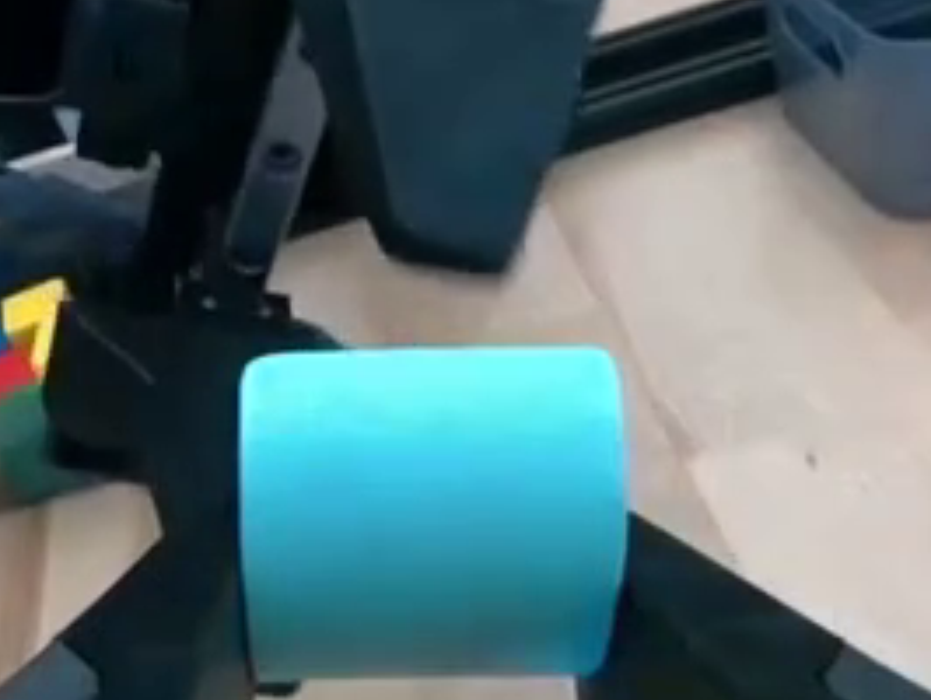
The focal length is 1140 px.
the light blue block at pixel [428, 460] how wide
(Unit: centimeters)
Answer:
2.9 centimetres
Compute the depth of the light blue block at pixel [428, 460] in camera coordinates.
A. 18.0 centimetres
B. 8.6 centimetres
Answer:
B
